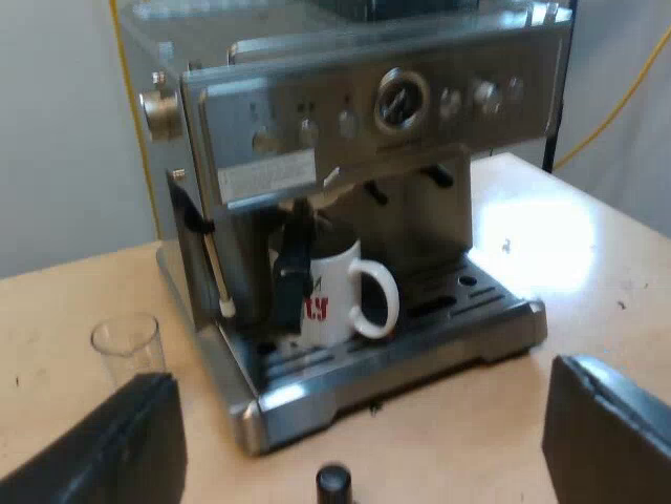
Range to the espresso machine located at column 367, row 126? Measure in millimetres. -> The espresso machine located at column 367, row 126 sits about 449 millimeters away.
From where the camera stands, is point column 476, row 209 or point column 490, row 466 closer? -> Point column 490, row 466, it seems.
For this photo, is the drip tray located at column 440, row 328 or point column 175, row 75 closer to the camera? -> It looks like point column 175, row 75 is nearer.
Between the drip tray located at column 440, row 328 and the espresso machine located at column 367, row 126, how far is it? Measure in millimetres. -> Estimated: 218 millimeters.
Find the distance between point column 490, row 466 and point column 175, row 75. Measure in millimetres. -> Close to 380 millimeters.
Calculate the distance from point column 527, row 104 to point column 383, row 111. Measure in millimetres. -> About 133 millimeters, straight-line.
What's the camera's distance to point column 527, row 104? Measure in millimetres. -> Roughly 507 millimeters.
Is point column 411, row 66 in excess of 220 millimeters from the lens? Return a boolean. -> true
